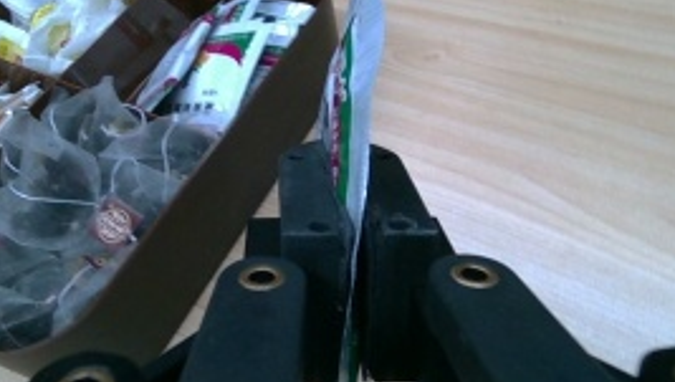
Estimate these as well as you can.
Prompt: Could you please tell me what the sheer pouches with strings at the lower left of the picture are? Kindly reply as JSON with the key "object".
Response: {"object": "tea bags"}

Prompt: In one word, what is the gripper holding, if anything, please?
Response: Packet

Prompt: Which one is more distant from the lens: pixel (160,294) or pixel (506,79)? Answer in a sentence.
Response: As for pixel (160,294) and pixel (506,79), the farther away is pixel (506,79).

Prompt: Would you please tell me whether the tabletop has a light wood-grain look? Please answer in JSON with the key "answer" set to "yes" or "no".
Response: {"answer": "yes"}

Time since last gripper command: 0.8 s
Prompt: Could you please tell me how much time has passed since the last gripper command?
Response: 0.8 seconds

